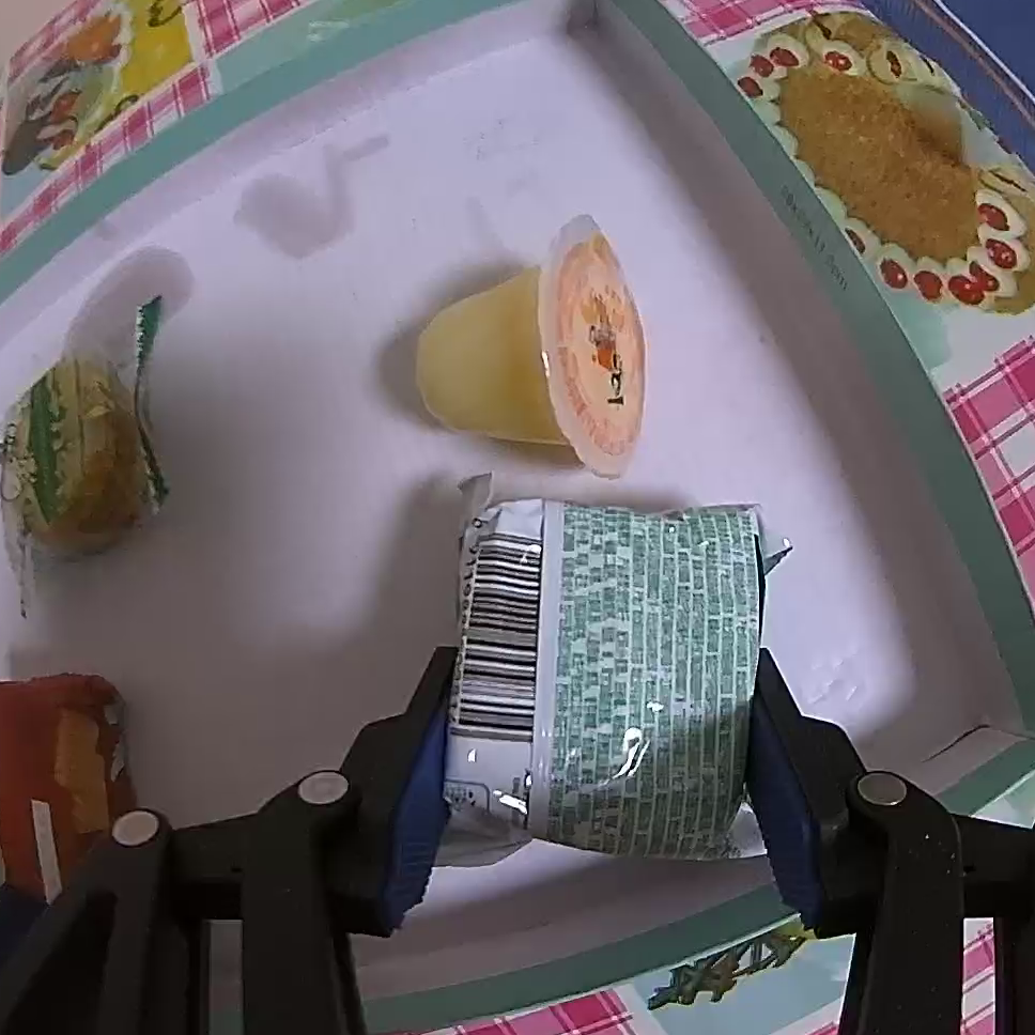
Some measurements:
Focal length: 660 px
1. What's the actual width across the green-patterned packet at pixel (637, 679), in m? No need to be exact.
0.05 metres
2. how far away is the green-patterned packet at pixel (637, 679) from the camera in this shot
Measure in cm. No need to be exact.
10 centimetres
